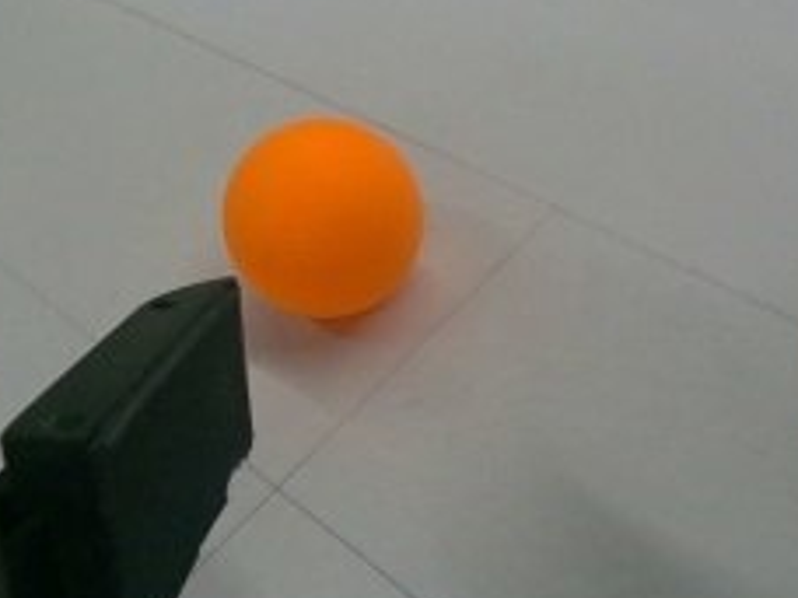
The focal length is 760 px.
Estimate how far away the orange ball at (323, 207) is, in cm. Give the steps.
Real span ≈ 3.8 cm
Edges: (323, 120), (323, 316)
Span in the image = 316 - 120 = 196 px
Distance from the camera = focal length · real span / span in the image = 760 · 3.8 / 196 = 14.7 cm
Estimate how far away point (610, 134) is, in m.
0.20
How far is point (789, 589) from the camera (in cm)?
12.4
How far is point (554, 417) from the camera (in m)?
0.15
